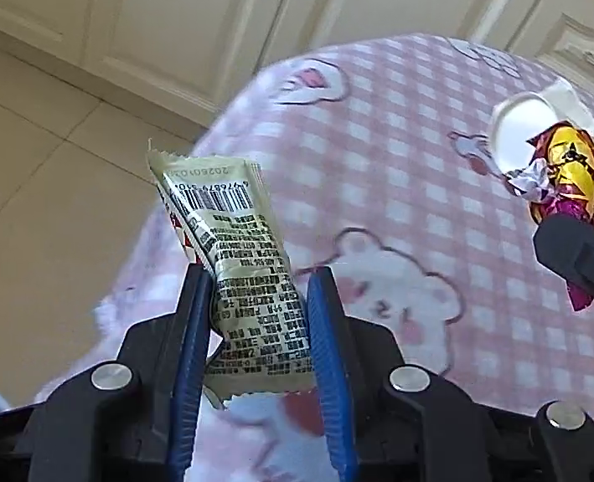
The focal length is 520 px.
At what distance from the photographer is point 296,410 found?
0.567 ft

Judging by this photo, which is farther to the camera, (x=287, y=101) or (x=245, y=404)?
(x=287, y=101)

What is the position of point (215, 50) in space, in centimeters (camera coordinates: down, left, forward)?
(-38.3, 16.3, 98.8)

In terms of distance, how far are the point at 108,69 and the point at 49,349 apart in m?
0.655

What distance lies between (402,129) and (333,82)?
50mm

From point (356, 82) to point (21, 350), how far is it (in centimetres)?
76.0

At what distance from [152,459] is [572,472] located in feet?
0.201

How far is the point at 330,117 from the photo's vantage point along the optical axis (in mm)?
277

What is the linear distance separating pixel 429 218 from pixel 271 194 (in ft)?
0.278

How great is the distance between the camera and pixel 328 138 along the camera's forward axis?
26.5 cm

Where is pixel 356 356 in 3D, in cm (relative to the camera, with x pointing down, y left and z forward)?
(2.1, -1.1, 9.3)

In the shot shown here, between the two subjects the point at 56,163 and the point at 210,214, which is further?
the point at 56,163

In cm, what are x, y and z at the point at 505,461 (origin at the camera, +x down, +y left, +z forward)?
(3.6, -3.3, 7.3)

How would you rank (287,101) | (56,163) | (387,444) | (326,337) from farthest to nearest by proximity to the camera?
(56,163) → (287,101) → (326,337) → (387,444)

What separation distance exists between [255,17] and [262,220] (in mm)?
885

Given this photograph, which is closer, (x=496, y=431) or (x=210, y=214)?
(x=496, y=431)

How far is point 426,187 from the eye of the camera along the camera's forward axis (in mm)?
273

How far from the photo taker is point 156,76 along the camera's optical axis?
107.6cm

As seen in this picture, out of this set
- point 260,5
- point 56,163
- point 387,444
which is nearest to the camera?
point 387,444

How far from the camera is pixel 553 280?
26.6 cm

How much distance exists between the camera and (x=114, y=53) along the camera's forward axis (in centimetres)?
105.9

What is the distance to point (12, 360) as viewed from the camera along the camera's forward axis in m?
0.773

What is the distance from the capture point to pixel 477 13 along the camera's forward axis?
0.796 m
